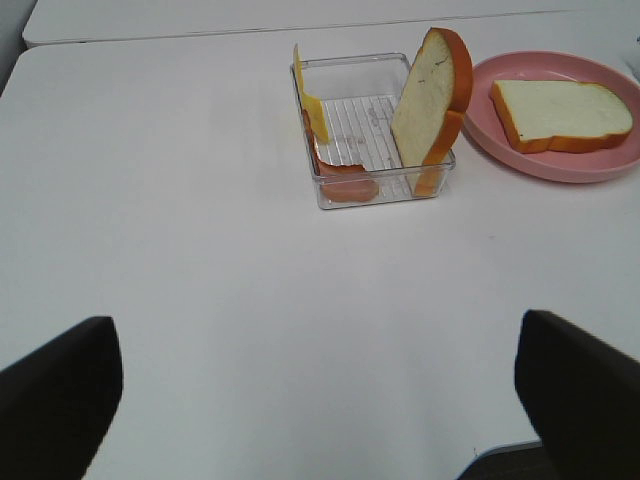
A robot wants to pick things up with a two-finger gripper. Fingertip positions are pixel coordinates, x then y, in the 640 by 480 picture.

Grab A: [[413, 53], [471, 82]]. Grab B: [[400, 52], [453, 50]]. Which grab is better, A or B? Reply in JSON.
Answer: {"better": "B", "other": "slips"}

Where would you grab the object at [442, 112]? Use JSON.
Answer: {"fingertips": [[406, 64], [477, 71]]}

